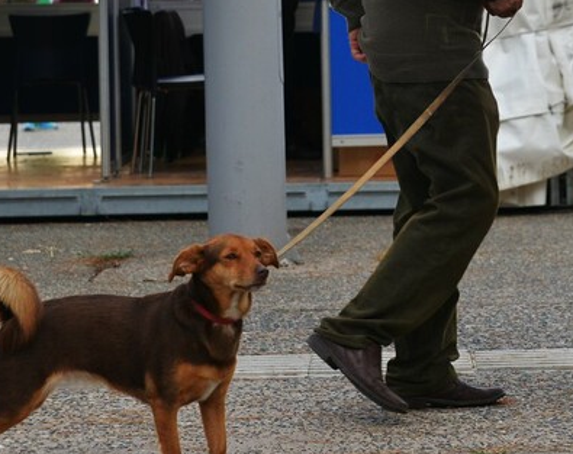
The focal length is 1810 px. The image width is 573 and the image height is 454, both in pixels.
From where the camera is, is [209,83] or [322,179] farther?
[322,179]

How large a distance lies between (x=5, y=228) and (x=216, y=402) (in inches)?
260

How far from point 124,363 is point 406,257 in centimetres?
114

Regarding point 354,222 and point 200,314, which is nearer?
point 200,314

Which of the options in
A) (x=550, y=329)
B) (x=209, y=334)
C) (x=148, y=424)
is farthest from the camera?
(x=550, y=329)

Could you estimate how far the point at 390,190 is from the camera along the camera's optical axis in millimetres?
11239

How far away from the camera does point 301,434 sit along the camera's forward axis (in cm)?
554

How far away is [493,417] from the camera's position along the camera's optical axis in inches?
226

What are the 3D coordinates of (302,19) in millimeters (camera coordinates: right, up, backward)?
(115, 1501, -13110)

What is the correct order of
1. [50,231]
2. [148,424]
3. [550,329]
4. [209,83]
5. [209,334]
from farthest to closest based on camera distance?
[50,231] > [209,83] > [550,329] > [148,424] > [209,334]

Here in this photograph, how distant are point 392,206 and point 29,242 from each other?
2.29 metres

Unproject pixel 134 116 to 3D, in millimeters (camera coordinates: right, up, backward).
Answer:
(-1152, 834, -13691)

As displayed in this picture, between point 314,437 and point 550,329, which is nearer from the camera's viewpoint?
point 314,437

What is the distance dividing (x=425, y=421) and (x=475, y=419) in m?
0.15

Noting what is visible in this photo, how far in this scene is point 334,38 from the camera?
11285mm

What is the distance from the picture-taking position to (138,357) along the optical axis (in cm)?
480

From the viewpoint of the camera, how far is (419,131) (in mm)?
5558

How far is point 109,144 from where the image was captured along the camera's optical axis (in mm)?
11793

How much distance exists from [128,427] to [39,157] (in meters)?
9.17

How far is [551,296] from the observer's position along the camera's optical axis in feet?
26.7

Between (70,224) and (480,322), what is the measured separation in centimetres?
446

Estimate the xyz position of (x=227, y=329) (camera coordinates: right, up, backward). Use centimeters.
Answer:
(-16, -27, -476)

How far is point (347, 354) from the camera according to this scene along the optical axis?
558cm
